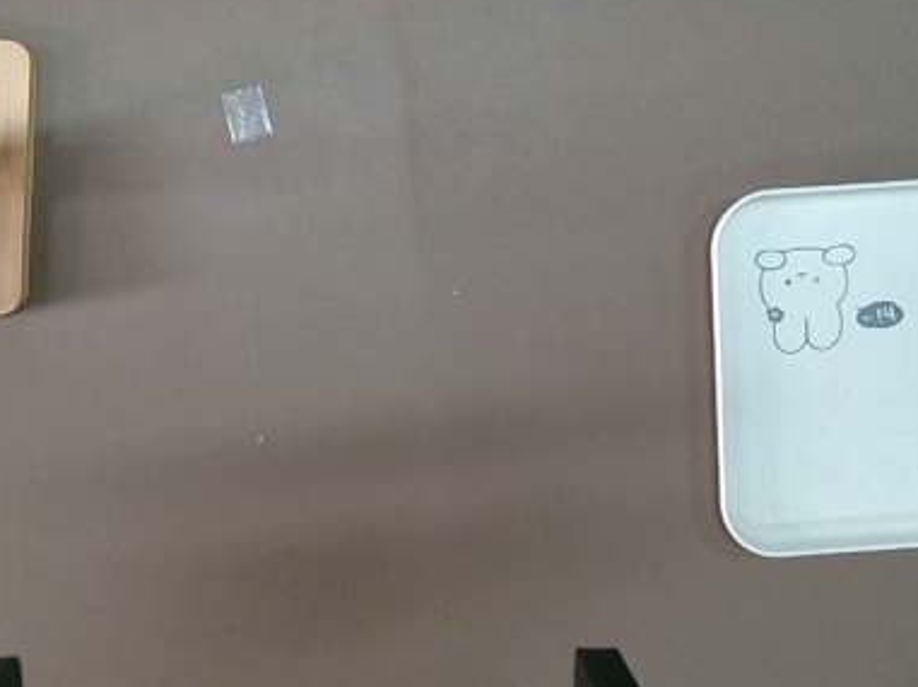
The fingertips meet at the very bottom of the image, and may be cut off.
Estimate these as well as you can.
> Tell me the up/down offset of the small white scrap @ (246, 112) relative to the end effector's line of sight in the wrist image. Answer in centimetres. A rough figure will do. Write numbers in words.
Fifteen centimetres up.
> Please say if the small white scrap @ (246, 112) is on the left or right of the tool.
Left.
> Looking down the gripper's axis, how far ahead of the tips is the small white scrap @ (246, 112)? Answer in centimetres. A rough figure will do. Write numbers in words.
Forty centimetres.
